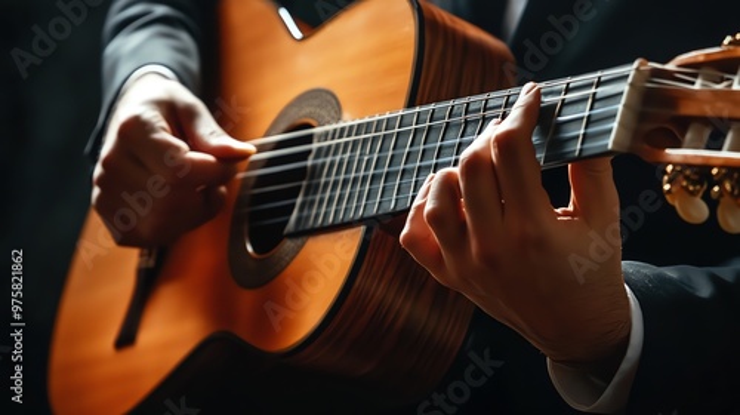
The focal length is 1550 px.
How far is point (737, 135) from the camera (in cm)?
141.5
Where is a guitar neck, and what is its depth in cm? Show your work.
Location: (440, 140)
Edge pixels: (301, 193), (629, 89)
Apparent size = sqrt((629 - 301)^2 + (193 - 89)^2) = 344 px
Actual size: about 38.0 cm
Depth = focal length * actual size / apparent size = 1550 * 38.0 / 344 = 171.2 cm
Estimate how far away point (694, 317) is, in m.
1.618
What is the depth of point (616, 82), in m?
1.479
